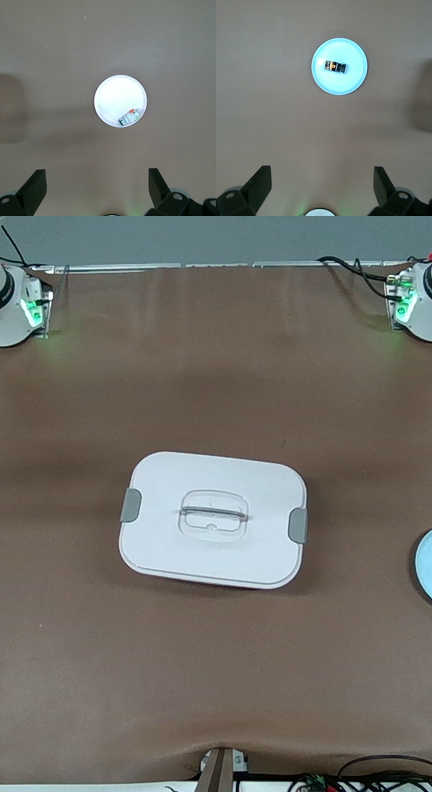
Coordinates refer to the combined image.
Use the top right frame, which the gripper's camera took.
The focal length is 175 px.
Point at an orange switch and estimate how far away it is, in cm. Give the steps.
Location: (336, 67)
Edges: (325, 65), (345, 68)
Apparent size = sqrt((345 - 325)**2 + (68 - 65)**2) = 20 px
Real size ~ 6.6 cm
Distance from the camera = focal length * real size / apparent size = 175 * 6.6 / 20 = 57.8 cm
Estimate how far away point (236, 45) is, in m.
0.600
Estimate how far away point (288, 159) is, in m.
0.672
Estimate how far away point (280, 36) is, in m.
0.589
